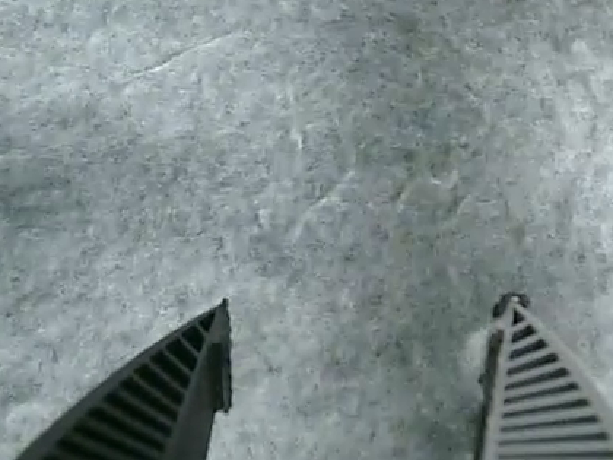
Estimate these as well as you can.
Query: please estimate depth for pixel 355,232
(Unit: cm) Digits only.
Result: 22.3
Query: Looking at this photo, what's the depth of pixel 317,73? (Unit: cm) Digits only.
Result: 22.8
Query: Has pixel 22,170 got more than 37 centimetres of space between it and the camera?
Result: No
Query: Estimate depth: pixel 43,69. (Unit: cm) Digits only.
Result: 20.7
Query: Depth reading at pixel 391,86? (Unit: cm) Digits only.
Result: 23.3
